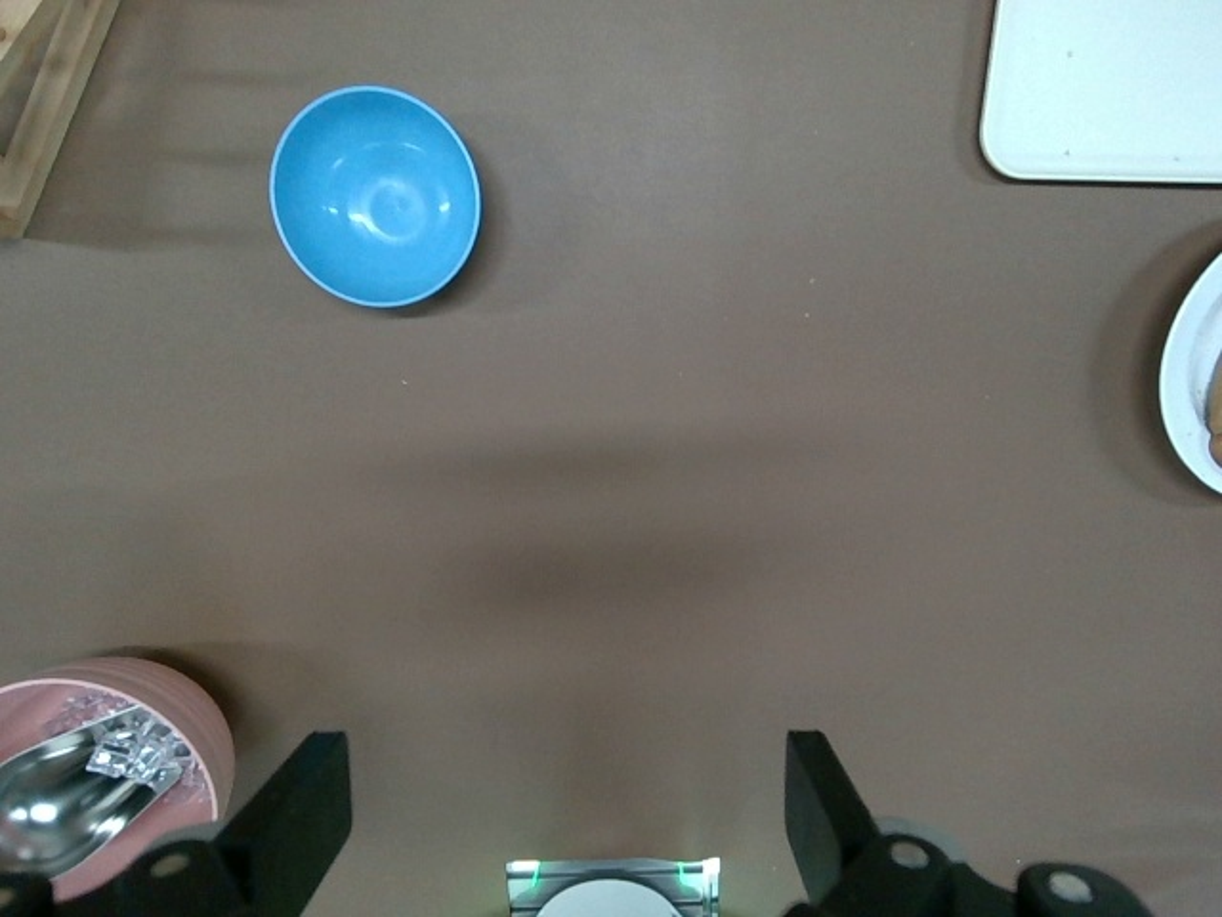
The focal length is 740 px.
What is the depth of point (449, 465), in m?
0.567
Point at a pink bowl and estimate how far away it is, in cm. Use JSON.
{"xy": [31, 702], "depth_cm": 56.0}
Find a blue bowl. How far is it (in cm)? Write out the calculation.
Location: (375, 186)
Opposite edges: (375, 86), (375, 306)
Span in pixels = 306 − 86 = 220 px
True span ≈ 13.5 cm
Depth = focal length × true span ÷ span in pixels = 740 × 13.5 ÷ 220 = 45.4 cm
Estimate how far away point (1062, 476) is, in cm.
57.5
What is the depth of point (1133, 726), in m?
0.632
